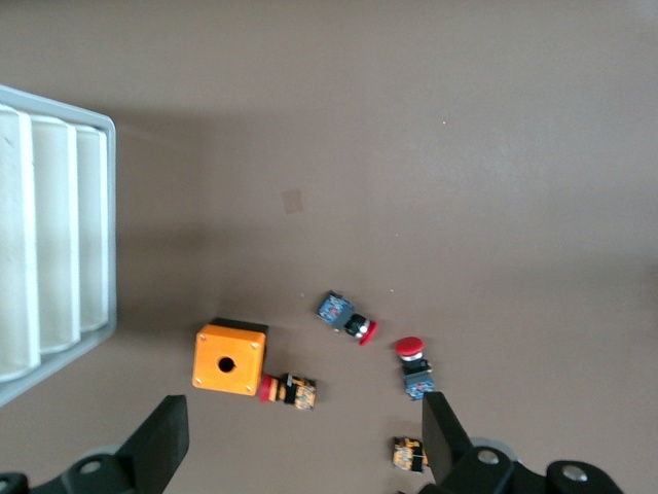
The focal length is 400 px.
[request] Of the two, the point at 341,71 and the point at 364,419, which one is farther back?
[reply] The point at 364,419
[request] Let me know the depth of the point at 578,346. In centimetres, please.
[reply] 54.2 cm
[request] I need the actual distance from the point at 57,399 to the point at 564,386, not the on-screen one. In centimetres, please.
[reply] 72.3 cm
[request] Depth reading at the point at 564,386 (centimetres)?
[reply] 55.2 cm
[request] What's the distance from my viewpoint to the point at 57,399 (centimetres)?
[reply] 56.9 cm
[request] Guess how far the point at 491,183 is from the lens. In centimetres, please.
[reply] 50.8 cm
[request] Roughly how far is the point at 578,346 from the point at 341,71 in the actual scene (centimetres)?
[reply] 48.2 cm
[request] The point at 355,328 is how far from the camera (centimetres)?
[reply] 51.4 cm
